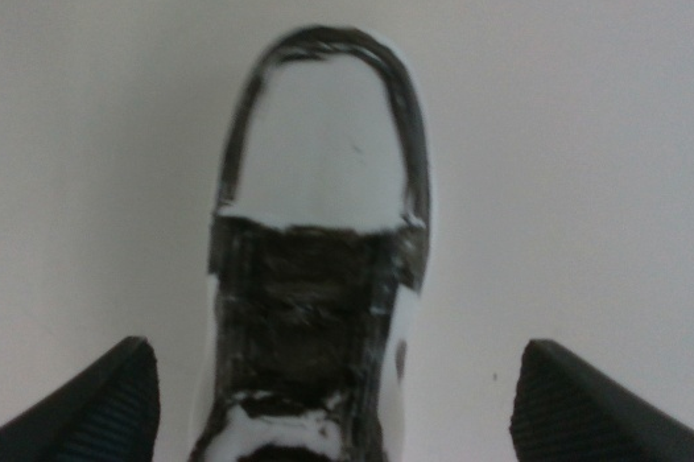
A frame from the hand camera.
> Determine, in the wrist camera frame, whether the TCP must shift up or down to point straight at the shoe at (322,213).
up
